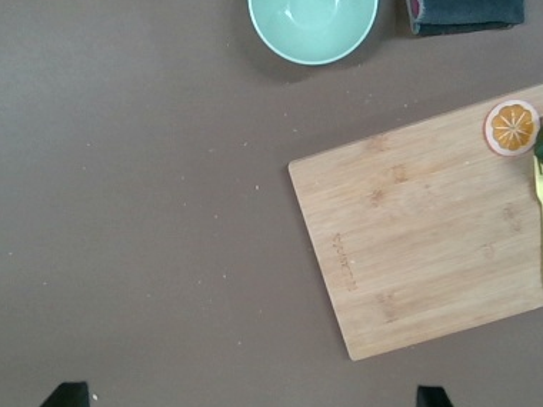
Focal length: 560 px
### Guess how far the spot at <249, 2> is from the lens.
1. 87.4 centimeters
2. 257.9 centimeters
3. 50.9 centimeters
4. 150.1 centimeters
3.

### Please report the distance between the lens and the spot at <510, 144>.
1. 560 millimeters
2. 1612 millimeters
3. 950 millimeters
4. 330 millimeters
1.

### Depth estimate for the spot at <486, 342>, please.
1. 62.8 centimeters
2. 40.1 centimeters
1.

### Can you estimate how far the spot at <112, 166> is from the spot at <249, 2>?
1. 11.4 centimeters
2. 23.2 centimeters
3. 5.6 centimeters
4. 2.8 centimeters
2.

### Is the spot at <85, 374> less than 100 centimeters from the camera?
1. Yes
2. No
1.

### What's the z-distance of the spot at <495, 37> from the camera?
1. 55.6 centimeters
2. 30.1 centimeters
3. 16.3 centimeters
1.

